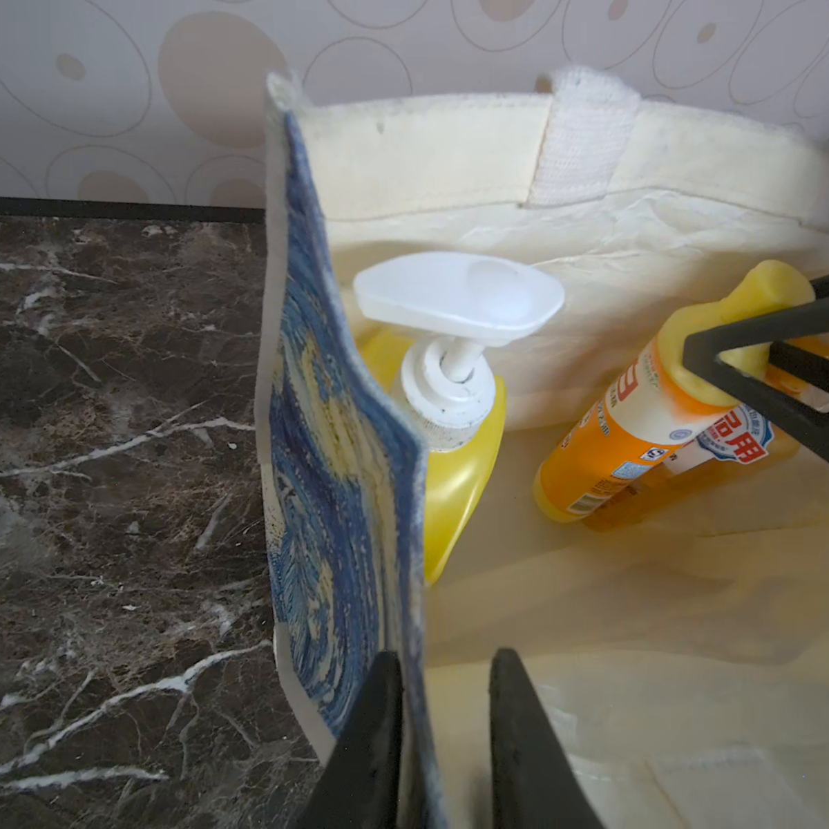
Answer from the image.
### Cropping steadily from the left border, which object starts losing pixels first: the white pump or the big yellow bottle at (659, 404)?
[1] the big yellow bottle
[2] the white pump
[2] the white pump

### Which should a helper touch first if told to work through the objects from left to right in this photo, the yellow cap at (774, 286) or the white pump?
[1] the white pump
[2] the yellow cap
[1] the white pump

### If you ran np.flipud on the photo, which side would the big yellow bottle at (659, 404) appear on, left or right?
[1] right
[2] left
[1] right

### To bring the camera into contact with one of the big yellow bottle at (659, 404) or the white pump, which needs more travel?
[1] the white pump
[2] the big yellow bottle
[2] the big yellow bottle

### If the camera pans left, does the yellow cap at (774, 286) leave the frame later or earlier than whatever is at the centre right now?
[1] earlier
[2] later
[1] earlier

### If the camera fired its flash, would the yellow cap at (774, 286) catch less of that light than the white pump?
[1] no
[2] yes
[2] yes

